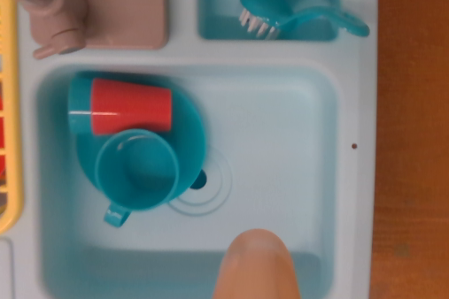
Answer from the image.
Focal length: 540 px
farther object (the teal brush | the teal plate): teal plate
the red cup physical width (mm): 32
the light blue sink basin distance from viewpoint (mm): 419
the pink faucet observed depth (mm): 301
